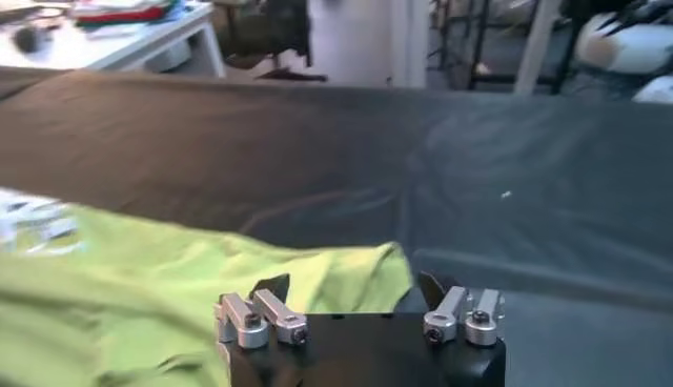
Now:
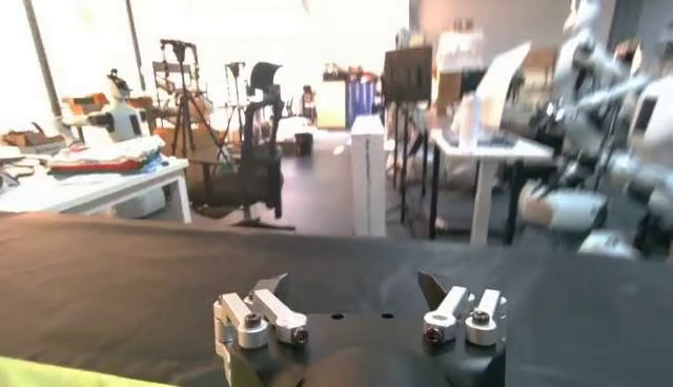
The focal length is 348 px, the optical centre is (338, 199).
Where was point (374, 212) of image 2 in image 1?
[414, 57]
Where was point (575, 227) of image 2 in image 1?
[640, 69]
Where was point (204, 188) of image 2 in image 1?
[229, 35]
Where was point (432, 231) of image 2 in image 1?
[473, 78]
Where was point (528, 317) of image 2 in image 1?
[569, 164]
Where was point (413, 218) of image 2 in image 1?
[454, 62]
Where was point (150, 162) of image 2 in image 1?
[173, 8]
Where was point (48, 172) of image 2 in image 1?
[77, 24]
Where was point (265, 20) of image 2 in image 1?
out of view
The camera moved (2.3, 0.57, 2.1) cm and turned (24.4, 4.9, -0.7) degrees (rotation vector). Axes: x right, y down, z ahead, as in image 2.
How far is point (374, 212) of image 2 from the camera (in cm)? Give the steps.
In image 1: (414, 57)
Lens distortion: small
Corrected for the turn = (414, 57) rotated by (-24.4, -4.9, 0.7) degrees = (379, 214)
Disparity in x = 379 - 374 = 5 px, too small to triangulate
Estimated depth ≈ 124.8 cm
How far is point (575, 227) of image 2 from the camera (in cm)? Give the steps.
In image 1: (640, 69)
Lens distortion: small
Corrected for the turn = (640, 69) rotated by (-24.4, -4.9, 0.7) degrees = (577, 229)
Disparity in x = 577 - 575 = 2 px, too small to triangulate
Estimated depth ≈ 236.3 cm
